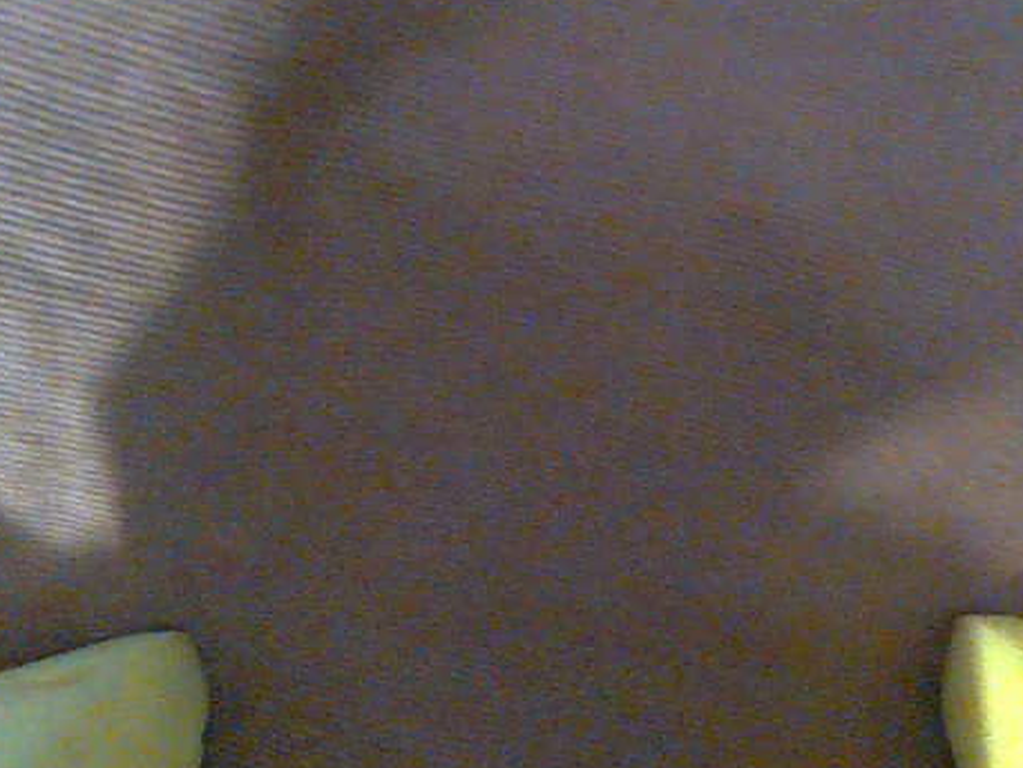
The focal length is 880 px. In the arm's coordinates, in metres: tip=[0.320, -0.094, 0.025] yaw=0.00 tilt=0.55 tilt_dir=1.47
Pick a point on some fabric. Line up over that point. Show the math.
Fabric: pixel (543, 277)
Where the gripper would land: (563, 674)
Offset right in the picture ≈ -0.002 m
Offset up in the picture ≈ 0.042 m
Picture right, in the arm's axes = (cos(yaw), sin(yaw)) = (cos(0.00), sin(0.00)) = (1.000, 0.000)
Picture up, in the arm's axes = (-sin(yaw), cos(yaw)) = (0.000, 1.000)
Move = offset right · picture right + offset up · picture up = -0.002 · (1.000, 0.000) + 0.042 · (0.000, 1.000) = (-0.002, 0.042) m
Target = tip + move = (0.320, -0.094) + (-0.002, 0.042) = (0.318, -0.052) m
Distance to move = √((-0.002)² + 0.042²) = 0.042 m
Lined up before moving (within 0.02 m)? 0.042 ≥ 0.02, so no
